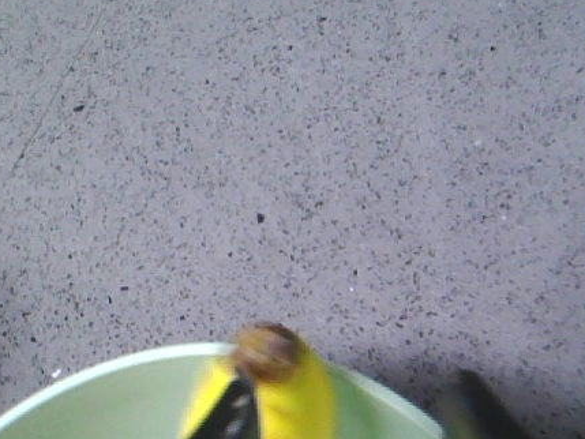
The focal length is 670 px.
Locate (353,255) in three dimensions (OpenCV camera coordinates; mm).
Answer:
(27, 16, 295)

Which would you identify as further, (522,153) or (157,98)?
(157,98)

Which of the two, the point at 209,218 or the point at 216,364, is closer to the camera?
the point at 216,364

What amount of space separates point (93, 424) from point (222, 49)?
0.741 feet

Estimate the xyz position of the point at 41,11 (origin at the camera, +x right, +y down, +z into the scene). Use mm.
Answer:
(-150, -124, 420)

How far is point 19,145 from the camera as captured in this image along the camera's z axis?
373mm

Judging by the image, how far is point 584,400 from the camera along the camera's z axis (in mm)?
246

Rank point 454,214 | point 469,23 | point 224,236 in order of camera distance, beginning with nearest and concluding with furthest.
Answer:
point 454,214 < point 224,236 < point 469,23

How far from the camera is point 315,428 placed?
16.0 cm

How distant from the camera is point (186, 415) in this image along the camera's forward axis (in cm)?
21.1

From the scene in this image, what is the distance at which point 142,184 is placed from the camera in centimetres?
34.2

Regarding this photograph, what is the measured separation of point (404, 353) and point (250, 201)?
105mm

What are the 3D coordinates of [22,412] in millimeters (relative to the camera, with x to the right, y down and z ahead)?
(-77, 55, 196)

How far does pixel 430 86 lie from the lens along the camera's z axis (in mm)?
328

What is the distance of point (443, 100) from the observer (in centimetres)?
32.3

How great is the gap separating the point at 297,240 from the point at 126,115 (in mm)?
126

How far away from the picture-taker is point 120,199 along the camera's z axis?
341 mm

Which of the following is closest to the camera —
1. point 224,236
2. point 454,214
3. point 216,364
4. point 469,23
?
point 216,364

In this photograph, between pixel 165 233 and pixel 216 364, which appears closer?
pixel 216 364

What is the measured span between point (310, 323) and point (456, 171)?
9.7 cm

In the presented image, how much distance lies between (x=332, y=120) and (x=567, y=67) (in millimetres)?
116

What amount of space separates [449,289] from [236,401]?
0.191 meters

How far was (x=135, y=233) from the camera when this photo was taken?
12.94 inches
